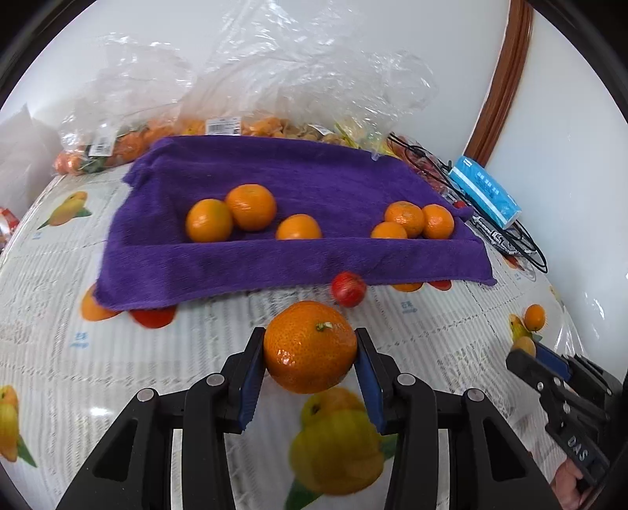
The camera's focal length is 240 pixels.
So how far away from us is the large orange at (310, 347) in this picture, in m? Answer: 0.089 m
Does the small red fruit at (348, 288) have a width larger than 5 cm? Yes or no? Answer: no
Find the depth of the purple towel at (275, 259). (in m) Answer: 0.144 m
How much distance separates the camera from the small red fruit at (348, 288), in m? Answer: 0.155 m
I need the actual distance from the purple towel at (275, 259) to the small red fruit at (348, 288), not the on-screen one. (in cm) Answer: 5.1 cm
